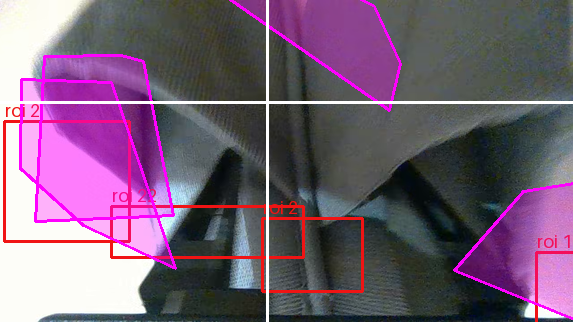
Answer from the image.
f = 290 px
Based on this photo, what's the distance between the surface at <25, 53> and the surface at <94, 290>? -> approx. 191 mm
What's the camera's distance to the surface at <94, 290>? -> approx. 245 mm
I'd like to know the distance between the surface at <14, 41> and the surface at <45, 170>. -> approx. 102 mm
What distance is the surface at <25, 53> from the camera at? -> approx. 199 mm
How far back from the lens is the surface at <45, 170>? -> approx. 178 mm
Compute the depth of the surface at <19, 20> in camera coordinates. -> approx. 205 mm
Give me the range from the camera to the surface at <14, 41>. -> approx. 202 mm
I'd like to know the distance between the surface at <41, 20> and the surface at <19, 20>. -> approx. 21 mm
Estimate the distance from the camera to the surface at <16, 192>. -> approx. 182 mm
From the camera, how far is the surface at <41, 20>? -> approx. 200 mm
